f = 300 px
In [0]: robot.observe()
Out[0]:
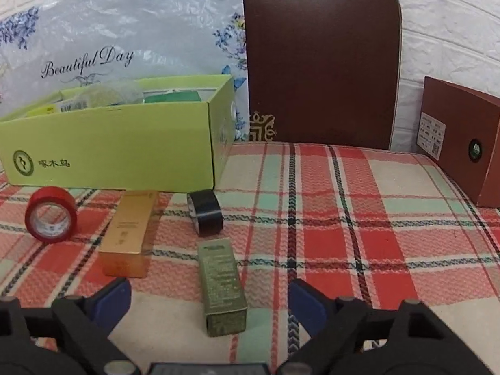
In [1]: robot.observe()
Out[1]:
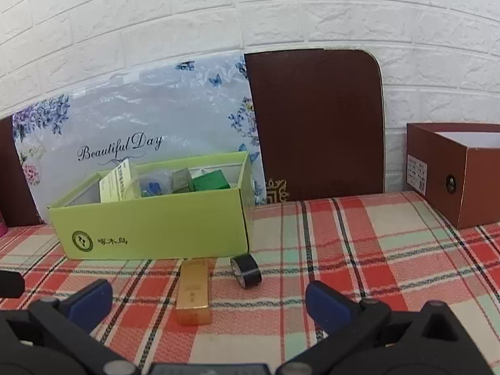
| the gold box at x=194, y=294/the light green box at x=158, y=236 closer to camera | The gold box. |
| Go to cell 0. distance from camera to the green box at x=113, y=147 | 277 millimeters. |
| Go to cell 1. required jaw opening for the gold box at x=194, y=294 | 34 millimeters. |
